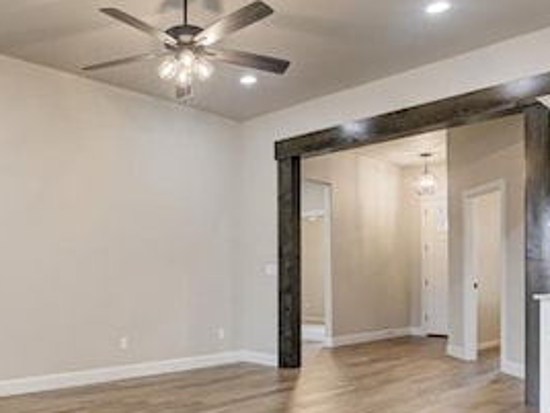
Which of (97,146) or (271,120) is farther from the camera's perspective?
(271,120)

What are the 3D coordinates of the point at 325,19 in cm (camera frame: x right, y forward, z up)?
(31, 439, 135)

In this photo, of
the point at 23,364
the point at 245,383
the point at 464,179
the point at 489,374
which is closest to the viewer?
the point at 23,364

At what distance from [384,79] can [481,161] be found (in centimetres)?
221

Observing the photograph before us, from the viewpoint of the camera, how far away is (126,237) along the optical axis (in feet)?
17.7

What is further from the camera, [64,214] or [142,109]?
[142,109]

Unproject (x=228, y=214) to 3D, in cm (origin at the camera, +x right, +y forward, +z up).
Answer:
(-61, 667, -12)

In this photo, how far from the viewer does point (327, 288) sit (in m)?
8.48

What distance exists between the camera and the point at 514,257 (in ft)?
22.2

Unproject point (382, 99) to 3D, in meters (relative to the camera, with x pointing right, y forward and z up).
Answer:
(0.96, 5.81, 1.00)

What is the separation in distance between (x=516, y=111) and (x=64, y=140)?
3.87 metres

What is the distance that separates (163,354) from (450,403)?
9.04ft

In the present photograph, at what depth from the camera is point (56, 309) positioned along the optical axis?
4670mm

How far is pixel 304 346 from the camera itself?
822 centimetres

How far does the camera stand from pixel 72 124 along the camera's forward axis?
501 centimetres

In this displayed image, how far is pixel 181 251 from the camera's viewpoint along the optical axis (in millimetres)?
5978

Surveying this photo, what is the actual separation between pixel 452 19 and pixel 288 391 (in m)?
3.24

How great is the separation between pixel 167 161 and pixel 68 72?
1.44 meters

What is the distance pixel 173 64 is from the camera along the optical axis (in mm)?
3587

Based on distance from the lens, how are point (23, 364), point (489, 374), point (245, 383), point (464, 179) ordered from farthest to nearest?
1. point (464, 179)
2. point (489, 374)
3. point (245, 383)
4. point (23, 364)

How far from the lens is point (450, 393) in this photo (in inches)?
199

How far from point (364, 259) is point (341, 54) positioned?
187 inches

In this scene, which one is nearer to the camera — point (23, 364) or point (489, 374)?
point (23, 364)
